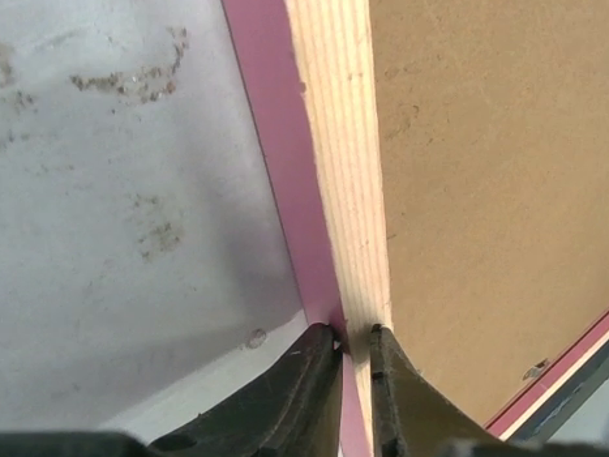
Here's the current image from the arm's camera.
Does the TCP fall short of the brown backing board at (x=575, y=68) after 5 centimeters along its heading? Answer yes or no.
Yes
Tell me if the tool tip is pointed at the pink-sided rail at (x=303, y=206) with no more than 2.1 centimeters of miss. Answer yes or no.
No
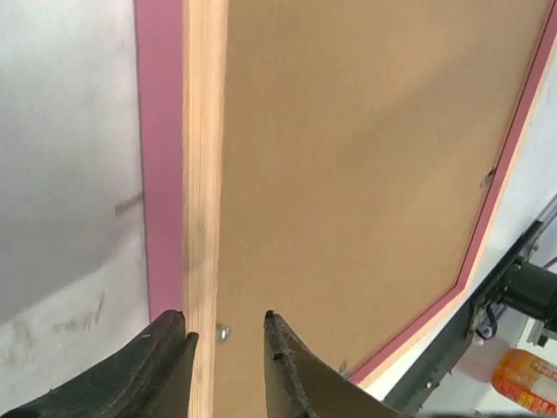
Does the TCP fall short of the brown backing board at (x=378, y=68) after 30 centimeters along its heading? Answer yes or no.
No
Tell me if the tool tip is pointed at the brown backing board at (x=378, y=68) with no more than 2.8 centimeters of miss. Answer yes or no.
No
